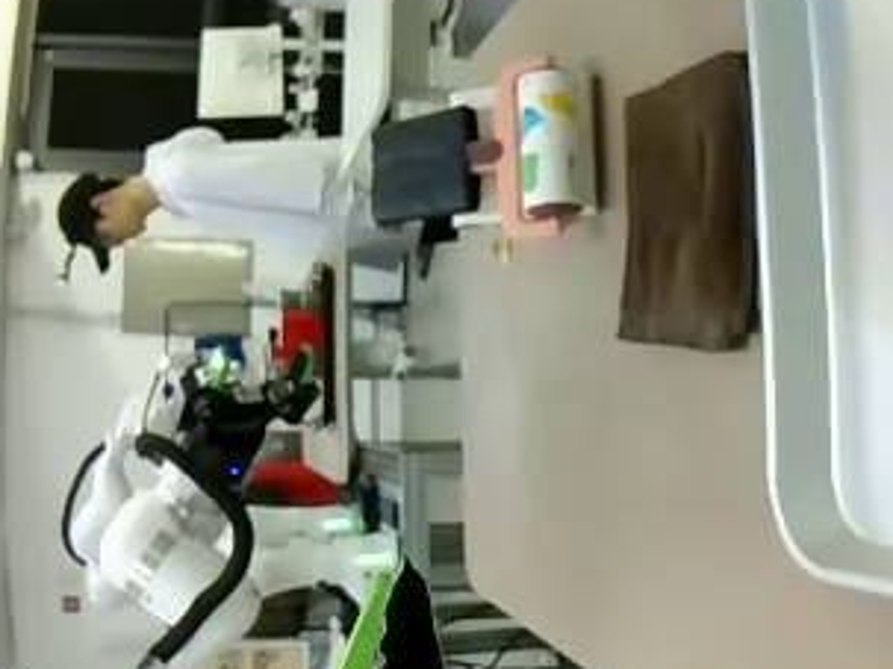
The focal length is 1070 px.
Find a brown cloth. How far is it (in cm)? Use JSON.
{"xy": [691, 281], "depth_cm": 59.4}
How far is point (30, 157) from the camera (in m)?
5.72
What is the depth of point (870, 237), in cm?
44.5
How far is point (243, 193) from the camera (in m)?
2.35
